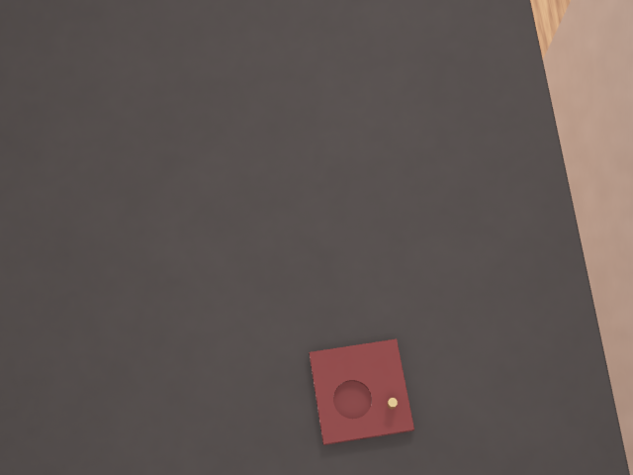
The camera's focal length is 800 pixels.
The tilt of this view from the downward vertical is 21 degrees.
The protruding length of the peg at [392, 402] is 1.2 cm.
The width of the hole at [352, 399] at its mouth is 3.6 cm.
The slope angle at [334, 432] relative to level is 0 degrees.
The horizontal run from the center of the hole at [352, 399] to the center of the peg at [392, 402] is 3.6 cm.
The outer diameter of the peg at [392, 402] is 0.8 cm.
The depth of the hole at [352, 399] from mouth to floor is 0.5 cm.
